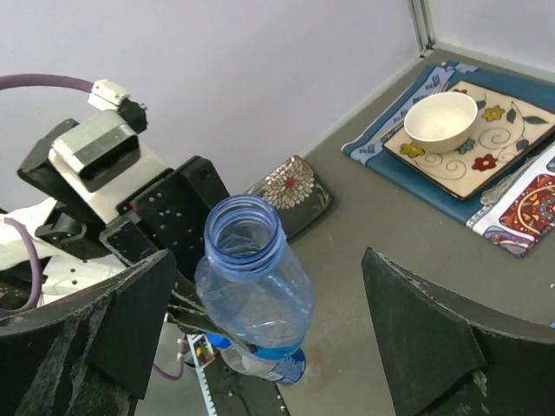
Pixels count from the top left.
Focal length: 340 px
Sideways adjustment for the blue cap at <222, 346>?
5.6 centimeters to the left.
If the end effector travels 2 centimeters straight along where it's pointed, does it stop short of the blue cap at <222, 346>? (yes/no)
Yes.
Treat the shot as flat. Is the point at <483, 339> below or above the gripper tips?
Below.
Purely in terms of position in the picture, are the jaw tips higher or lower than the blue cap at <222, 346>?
Higher.
